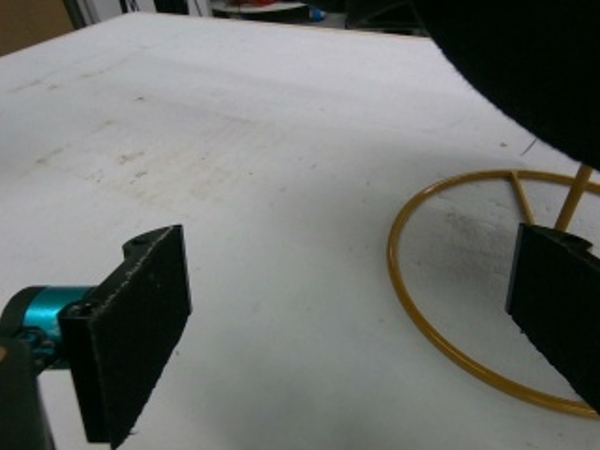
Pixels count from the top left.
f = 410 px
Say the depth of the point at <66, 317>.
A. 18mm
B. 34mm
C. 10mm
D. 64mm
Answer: D
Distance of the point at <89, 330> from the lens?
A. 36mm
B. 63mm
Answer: B
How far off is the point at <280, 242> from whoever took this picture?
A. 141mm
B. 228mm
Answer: B
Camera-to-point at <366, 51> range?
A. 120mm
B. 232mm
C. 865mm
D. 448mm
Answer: D
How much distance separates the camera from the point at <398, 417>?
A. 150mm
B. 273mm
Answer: A
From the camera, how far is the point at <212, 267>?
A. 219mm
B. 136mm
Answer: A
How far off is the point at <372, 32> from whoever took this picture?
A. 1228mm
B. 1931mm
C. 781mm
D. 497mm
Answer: D
